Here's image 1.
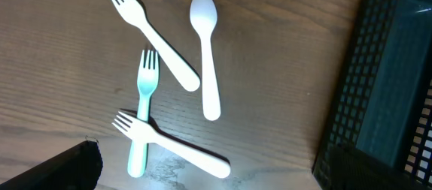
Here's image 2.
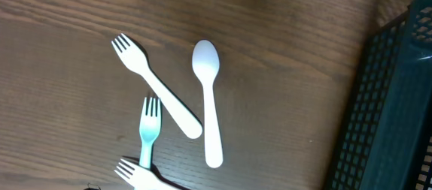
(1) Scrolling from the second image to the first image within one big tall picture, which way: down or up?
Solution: Down.
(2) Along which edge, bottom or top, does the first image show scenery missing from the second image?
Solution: Bottom.
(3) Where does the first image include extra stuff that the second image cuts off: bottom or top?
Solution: Bottom.
